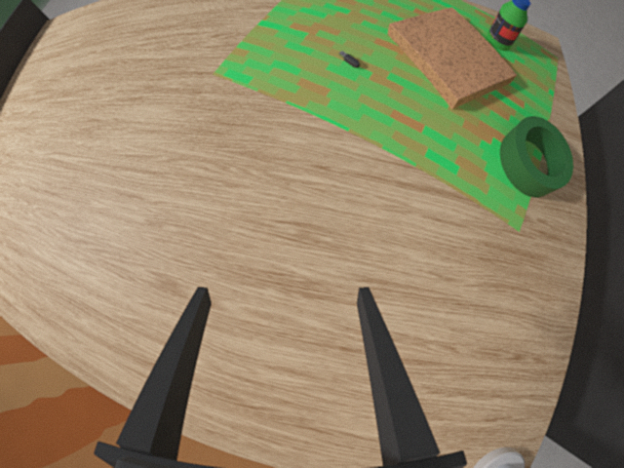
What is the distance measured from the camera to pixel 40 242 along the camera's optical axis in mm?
417

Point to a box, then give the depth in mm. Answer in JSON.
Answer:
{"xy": [451, 56], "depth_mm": 376}

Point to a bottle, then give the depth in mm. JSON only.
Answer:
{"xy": [508, 23], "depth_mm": 341}

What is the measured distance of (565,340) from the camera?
323 millimetres

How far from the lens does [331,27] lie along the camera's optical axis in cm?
43.0

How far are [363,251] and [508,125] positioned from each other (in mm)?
306

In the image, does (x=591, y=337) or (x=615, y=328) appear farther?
(x=591, y=337)

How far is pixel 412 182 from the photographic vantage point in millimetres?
378

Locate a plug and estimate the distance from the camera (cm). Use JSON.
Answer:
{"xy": [349, 59], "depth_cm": 40.2}

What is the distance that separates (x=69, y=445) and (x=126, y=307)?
0.722 feet

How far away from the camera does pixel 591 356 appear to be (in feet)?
1.449

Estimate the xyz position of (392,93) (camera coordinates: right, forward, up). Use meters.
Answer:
(0.118, 0.401, 0.206)

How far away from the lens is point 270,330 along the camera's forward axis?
36.3 centimetres

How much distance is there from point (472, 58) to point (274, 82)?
0.314 meters

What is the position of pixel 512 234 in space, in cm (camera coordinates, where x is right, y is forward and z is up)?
(27.6, 35.6, -0.1)

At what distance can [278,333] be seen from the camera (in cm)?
36.2

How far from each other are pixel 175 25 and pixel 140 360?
61.1 centimetres

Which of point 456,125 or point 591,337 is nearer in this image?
point 456,125

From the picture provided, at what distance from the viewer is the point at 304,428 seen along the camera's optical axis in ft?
1.112

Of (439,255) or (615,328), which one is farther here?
(615,328)
